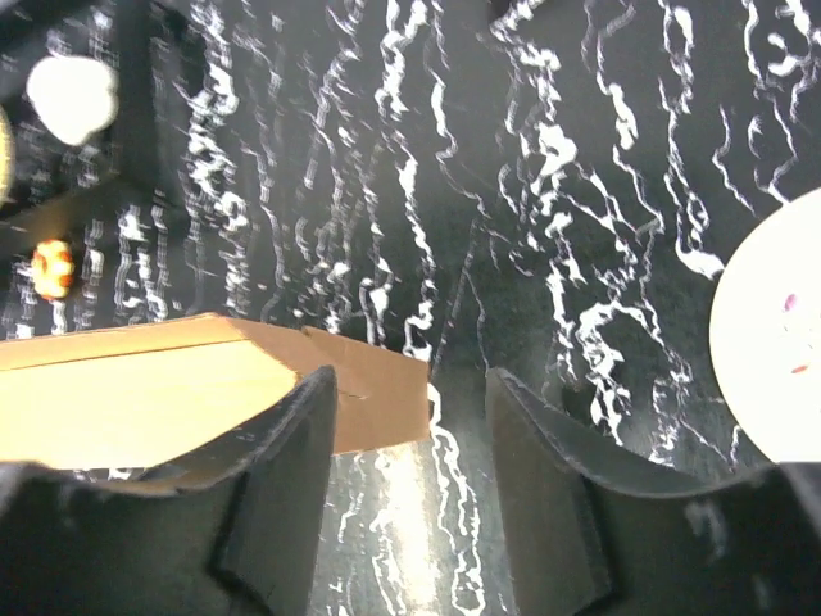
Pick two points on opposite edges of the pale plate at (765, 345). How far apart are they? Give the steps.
Actual size: about 14.8 cm
Edges: (765, 221), (765, 453)
Size in pixels = 453 - 221 = 232 px
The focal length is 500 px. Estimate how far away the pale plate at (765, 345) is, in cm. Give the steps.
Depth = focal length * actual size / size in pixels = 500 * 14.8 / 232 = 31.9 cm
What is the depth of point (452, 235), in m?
0.412
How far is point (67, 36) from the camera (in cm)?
62.0
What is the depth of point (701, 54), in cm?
36.9
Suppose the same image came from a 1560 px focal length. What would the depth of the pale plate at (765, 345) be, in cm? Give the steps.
Depth = focal length * actual size / size in pixels = 1560 * 14.8 / 232 = 99.5 cm
